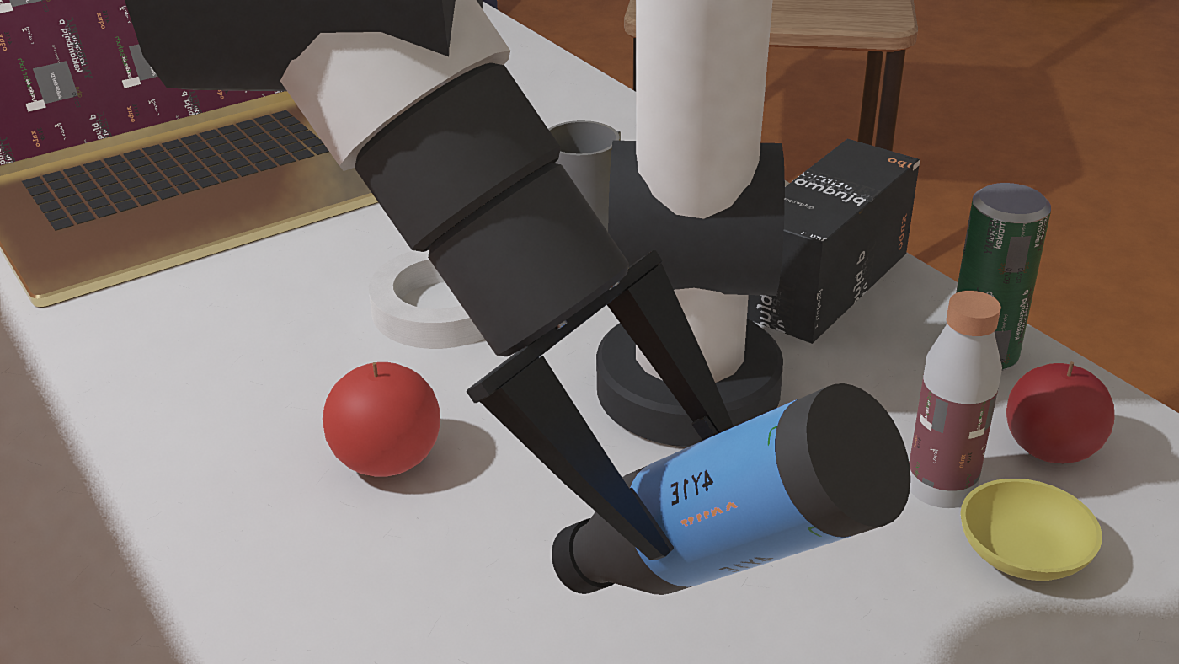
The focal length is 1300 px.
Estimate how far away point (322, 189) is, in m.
1.186
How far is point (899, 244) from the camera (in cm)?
108.0
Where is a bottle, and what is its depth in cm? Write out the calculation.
Location: (752, 496)
Edges: (706, 439), (749, 567)
Span in pixels = sqrt((749 - 706)^2 + (567 - 439)^2) = 135 px
Actual span: about 4.9 cm
Distance from the camera = focal length * actual span / span in pixels = 1300 * 4.9 / 135 = 47.2 cm
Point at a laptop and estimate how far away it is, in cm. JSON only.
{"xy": [139, 157], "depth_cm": 124.3}
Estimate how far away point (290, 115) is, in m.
1.313
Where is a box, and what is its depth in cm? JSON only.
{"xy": [839, 237], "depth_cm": 96.5}
